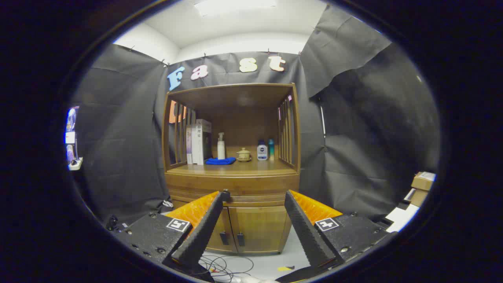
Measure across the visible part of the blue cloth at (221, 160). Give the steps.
True size: about 15.5 cm
Endpoints: (206, 160), (235, 160)
Apparent size = 235 - 206 = 29 px
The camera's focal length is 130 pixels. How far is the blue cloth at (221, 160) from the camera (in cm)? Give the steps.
Depth = focal length * true size / apparent size = 130 * 15.5 / 29 = 69.5 cm
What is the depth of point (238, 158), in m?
0.715
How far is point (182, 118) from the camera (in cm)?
57.6
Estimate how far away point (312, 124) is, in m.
1.002
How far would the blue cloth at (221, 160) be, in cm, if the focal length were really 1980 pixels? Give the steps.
Depth = focal length * true size / apparent size = 1980 * 15.5 / 29 = 1058.3 cm
